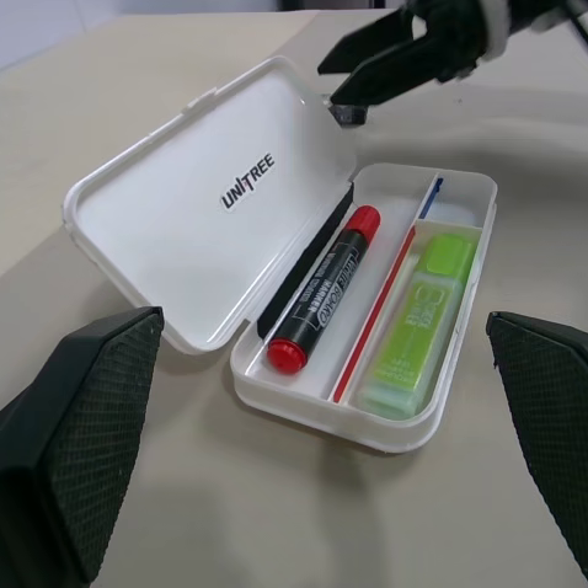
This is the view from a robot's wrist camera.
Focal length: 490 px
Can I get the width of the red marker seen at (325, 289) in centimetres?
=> 1.8
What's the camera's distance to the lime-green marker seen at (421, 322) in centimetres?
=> 20.8
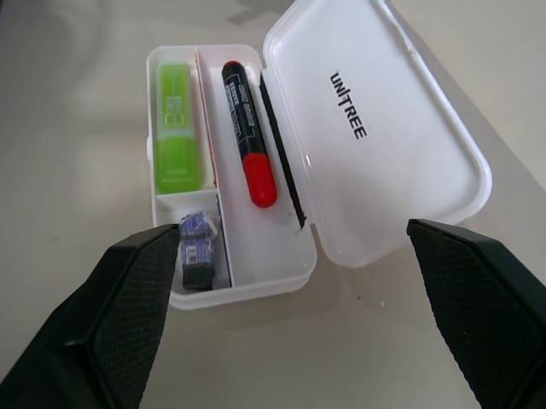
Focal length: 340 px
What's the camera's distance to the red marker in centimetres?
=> 21.8
